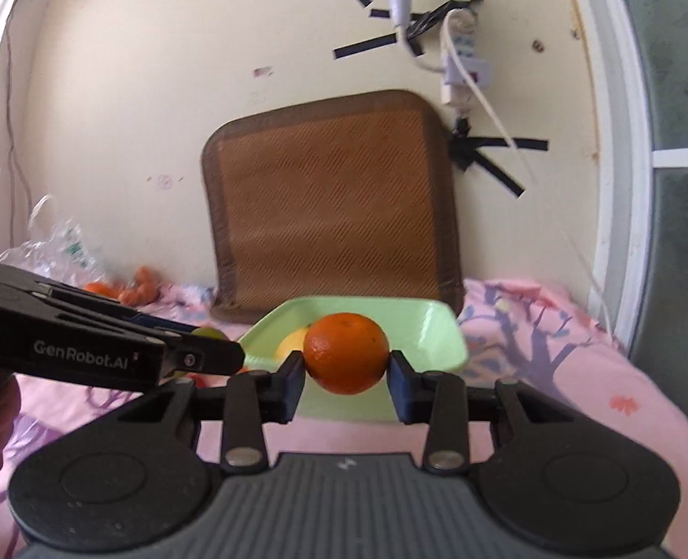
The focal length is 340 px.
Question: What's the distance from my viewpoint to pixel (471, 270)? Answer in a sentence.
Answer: Relative to the camera, pixel (471, 270) sits at a depth of 19.9 inches.

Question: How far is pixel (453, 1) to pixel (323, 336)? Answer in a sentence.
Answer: The real-world distance between pixel (453, 1) and pixel (323, 336) is approximately 20.7 inches.

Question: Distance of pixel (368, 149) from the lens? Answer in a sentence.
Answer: The range from the camera to pixel (368, 149) is 18.5 inches.

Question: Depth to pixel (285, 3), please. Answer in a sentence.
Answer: Pixel (285, 3) is at a depth of 17.4 inches.

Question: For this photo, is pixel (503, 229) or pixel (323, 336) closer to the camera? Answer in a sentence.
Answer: Of pixel (503, 229) and pixel (323, 336), the lower depth value goes to pixel (323, 336).

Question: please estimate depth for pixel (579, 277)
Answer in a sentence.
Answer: Pixel (579, 277) lies at roughly 18.9 inches from the camera.

